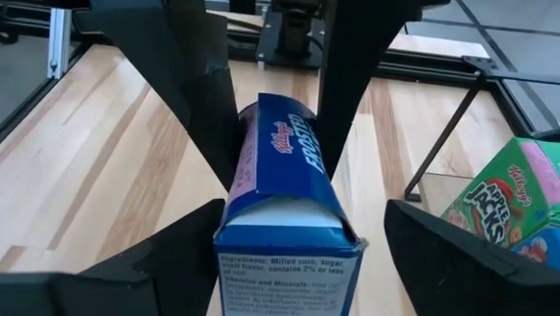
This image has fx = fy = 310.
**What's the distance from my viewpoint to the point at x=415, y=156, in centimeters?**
Around 44.1 centimeters

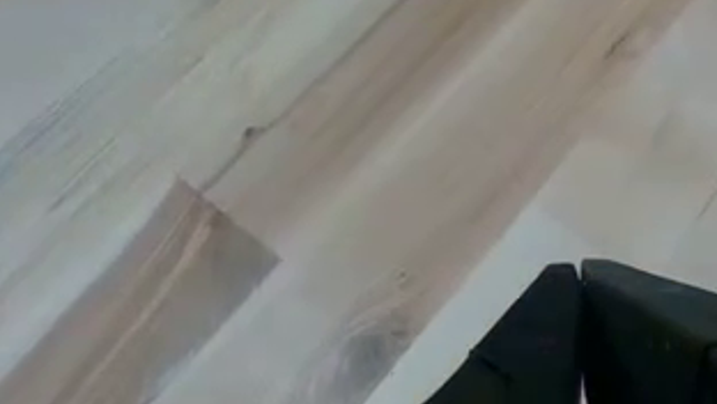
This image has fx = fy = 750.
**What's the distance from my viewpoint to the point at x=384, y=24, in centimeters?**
Around 24.2 centimeters

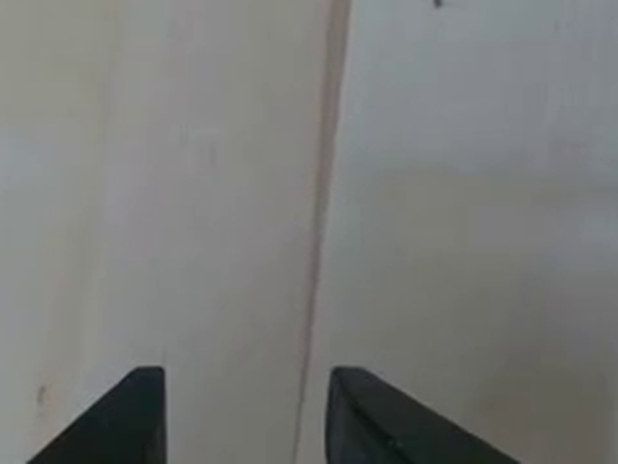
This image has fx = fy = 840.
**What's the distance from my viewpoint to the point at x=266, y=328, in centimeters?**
Around 13.6 centimeters

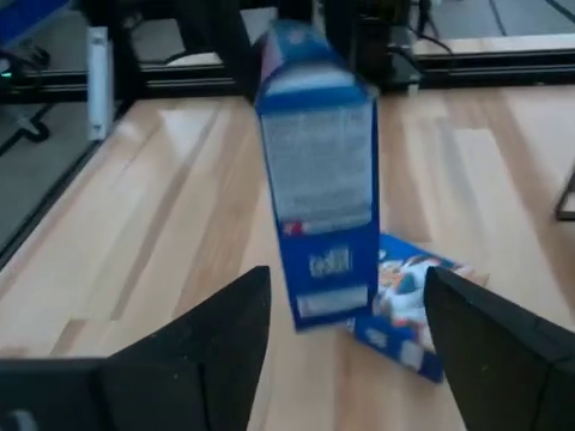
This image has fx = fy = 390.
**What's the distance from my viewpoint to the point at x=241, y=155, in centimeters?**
Around 47.6 centimeters

